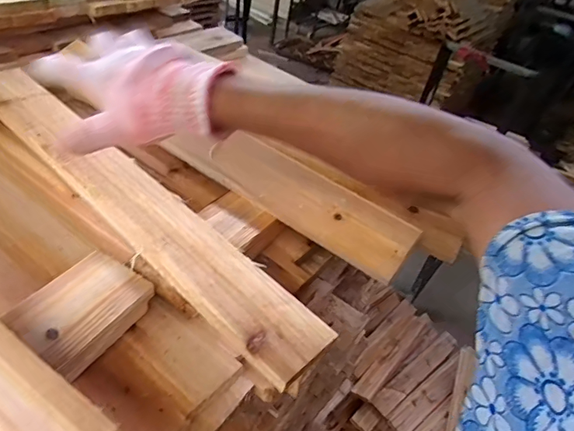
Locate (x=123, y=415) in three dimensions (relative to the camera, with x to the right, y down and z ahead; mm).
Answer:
(-114, 140, 298)

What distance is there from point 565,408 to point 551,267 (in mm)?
72

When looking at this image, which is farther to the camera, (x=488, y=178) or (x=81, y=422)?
(x=488, y=178)

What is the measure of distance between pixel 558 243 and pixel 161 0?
0.722 meters

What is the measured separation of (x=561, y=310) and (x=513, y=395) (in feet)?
0.178

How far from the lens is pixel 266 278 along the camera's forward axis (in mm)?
367

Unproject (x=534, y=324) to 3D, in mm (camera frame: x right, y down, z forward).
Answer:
(133, 59, 242)

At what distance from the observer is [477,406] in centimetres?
26.7

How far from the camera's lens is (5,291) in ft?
1.138

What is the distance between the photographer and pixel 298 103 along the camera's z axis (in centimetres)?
32.6

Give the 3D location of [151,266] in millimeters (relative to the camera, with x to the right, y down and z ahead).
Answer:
(-114, 43, 364)

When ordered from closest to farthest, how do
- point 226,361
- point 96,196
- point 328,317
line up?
point 226,361 → point 96,196 → point 328,317

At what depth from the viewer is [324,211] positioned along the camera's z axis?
1.428ft

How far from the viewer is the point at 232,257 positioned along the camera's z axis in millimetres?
376

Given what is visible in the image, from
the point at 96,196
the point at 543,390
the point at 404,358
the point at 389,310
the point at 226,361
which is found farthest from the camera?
the point at 389,310

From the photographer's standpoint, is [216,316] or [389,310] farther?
[389,310]

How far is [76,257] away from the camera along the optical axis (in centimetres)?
39.1

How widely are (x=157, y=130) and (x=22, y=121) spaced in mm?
212

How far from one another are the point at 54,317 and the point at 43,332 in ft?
0.047

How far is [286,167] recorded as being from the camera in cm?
46.0

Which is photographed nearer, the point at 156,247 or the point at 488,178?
the point at 488,178

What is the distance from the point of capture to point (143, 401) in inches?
12.19

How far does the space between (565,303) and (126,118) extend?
31.4 cm
